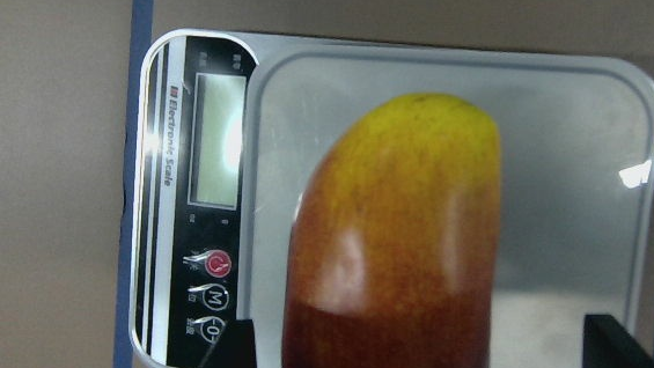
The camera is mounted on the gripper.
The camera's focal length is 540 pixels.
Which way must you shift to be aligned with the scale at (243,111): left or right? With the gripper as reference, the scale at (243,111) sits to the left.
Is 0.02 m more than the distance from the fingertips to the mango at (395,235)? No.
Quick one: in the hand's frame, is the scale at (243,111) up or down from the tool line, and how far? The up/down offset of the scale at (243,111) from the tool axis, in gripper coordinates, is 6.1 cm up.
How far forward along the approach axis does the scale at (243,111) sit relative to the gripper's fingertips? Counting only the direction the gripper points, the scale at (243,111) is ahead of the jaw tips by 6.5 cm.
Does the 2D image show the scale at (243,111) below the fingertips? No.
